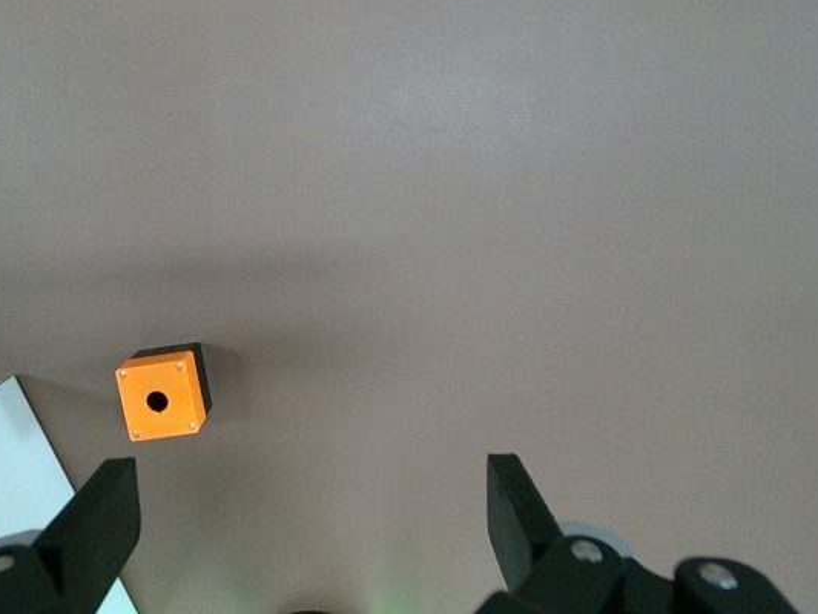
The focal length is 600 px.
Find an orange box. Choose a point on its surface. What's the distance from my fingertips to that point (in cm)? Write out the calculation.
Where the fingertips would meet: pixel (312, 464), depth ≈ 16.4 cm
Orange box: pixel (161, 382), depth ≈ 59.3 cm
Ahead = object depth - fingertip depth = 59.3 - 16.4 = 42.9 cm
Right of the fingertips ≈ -18.0 cm
Down from the fingertips ≈ 7.5 cm
Total distance = √(ahead² + right² + down²) = √(42.9² + (-18.0)² + 7.5²) = 47.1 cm
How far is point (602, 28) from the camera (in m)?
0.599
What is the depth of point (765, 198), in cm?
62.5
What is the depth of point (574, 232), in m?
0.632
